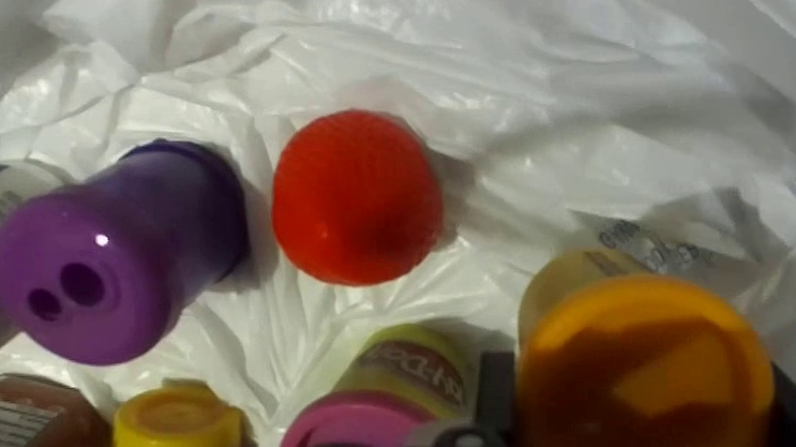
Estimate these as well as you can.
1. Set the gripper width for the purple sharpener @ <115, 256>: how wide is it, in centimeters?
4.2 cm.
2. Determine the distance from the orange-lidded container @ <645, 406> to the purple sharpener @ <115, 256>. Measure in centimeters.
12.4 cm.
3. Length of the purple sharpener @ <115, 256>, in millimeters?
66 mm.
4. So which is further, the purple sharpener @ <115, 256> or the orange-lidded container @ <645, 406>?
The purple sharpener.
